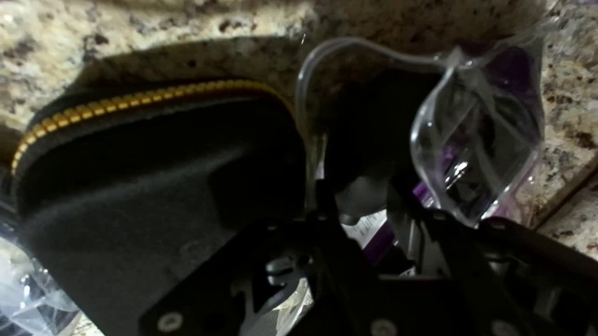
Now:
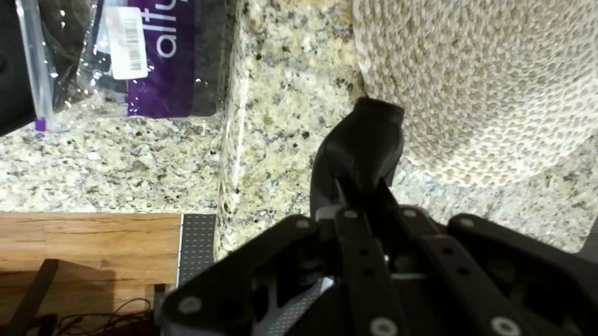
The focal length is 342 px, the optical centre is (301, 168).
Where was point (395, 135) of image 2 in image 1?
moved
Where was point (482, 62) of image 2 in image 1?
out of view
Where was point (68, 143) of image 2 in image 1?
hidden
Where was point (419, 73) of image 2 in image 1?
out of view
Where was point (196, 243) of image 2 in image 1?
hidden
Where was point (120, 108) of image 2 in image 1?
hidden
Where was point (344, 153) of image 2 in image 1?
moved
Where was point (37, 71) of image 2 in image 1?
hidden
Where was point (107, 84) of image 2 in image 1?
hidden
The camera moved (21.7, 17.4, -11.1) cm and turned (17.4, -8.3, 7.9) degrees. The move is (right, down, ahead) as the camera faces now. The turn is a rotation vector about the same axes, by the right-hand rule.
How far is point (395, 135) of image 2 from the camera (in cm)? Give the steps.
In image 1: it moved, so can't triangulate
Estimated depth ~ 16.1 cm
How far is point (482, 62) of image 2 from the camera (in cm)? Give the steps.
In image 1: out of view, so can't triangulate
Estimated depth ~ 31.0 cm
